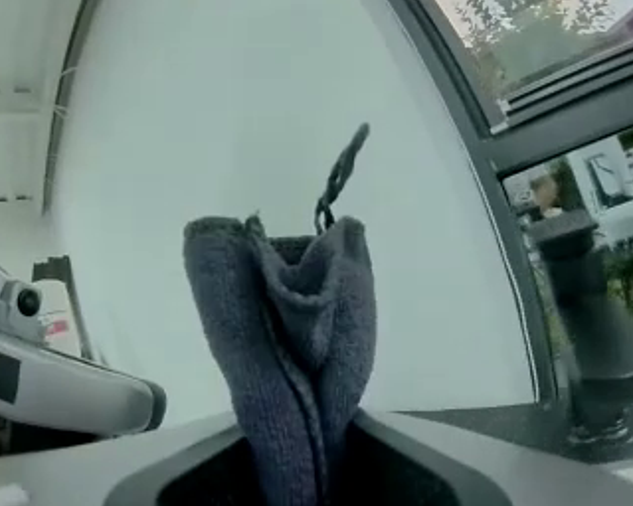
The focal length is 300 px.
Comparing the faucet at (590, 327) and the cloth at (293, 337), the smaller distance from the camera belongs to the cloth.
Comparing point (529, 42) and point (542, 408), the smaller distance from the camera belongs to point (542, 408).
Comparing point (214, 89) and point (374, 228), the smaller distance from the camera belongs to point (374, 228).
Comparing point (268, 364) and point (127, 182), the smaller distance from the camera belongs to point (268, 364).
